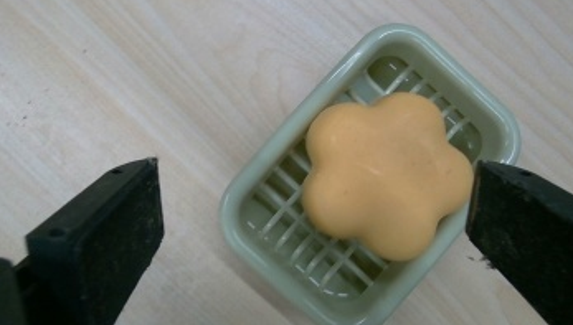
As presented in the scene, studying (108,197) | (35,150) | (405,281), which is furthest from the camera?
(35,150)

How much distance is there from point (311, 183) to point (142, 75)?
4.11 inches

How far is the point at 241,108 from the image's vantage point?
0.585 ft

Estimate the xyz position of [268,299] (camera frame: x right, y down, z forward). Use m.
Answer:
(-0.009, 0.067, 0.177)

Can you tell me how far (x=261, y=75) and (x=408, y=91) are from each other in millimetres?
72

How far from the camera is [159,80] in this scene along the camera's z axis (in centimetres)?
17.6

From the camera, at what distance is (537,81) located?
189mm

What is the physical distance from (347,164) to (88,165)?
12.6 centimetres

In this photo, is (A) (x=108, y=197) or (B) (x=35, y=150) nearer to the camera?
(A) (x=108, y=197)

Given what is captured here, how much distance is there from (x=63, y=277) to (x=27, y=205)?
0.140m

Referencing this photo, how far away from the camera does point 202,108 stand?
0.177 meters

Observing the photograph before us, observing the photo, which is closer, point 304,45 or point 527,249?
point 527,249

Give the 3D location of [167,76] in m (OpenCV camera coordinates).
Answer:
(-0.059, -0.043, 0.176)

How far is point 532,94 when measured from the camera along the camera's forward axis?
0.189 m

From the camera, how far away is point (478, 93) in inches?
6.07

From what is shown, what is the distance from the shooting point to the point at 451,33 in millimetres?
186

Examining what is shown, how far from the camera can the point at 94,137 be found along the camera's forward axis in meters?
0.173

